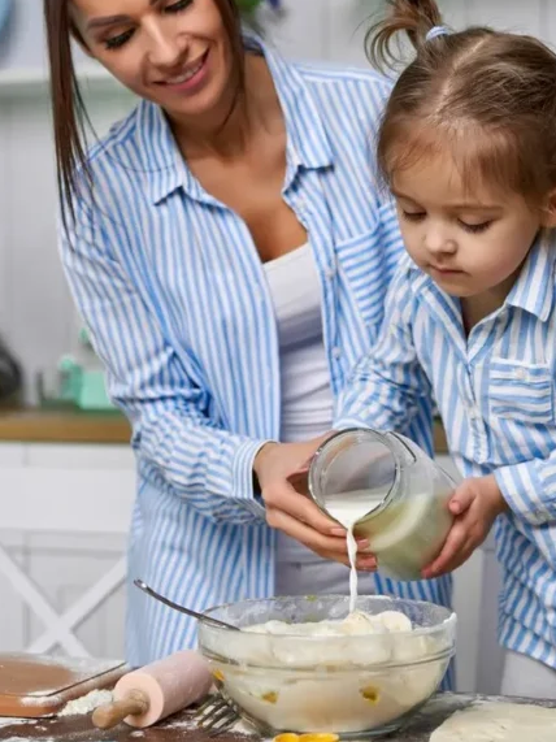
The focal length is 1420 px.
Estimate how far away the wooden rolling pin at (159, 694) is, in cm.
121.4
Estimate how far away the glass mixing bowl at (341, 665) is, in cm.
114.6
